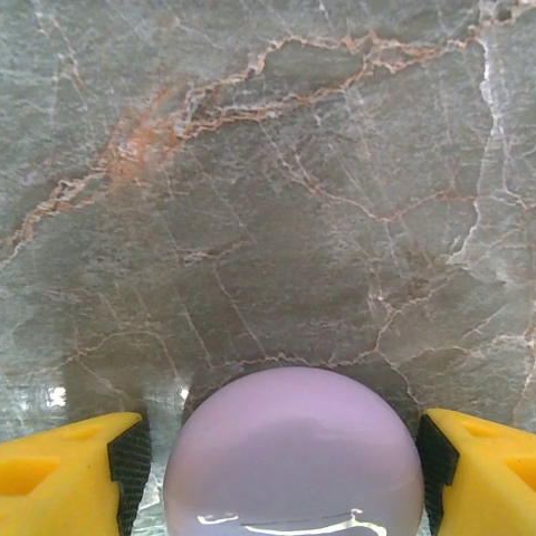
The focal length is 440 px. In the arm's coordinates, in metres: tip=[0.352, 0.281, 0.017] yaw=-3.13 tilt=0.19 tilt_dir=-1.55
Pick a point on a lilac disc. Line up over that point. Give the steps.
Lilac disc: pixel (295, 451)
Spot straight below the gripper: (280, 428)
Gap right in the image ≈ 0.002 m
Gap up in the image ≈ 0.008 m (measured parallel to the ground, though from here the point appears below the landing spot)
Image right, in the arm's axes = (cos(yaw), sin(yaw)) = (cos(-3.13), sin(-3.13)) = (-1.000, -0.012)
Image up, in the arm's axes = (-sin(yaw), cos(yaw)) = (0.012, -1.000)
Move = gap right × image right + gap up × image up = 0.002 × (-1.000, -0.012) + 0.008 × (0.012, -1.000) = (-0.002, -0.008) m
Goal = tip + move = (0.352, 0.281) + (-0.002, -0.008) = (0.350, 0.273) m
Distance to move = √((-0.002)² + (-0.008)²) = 0.008 m
Lined up already (within 0.02 m)? 0.008 < 0.02, so yes
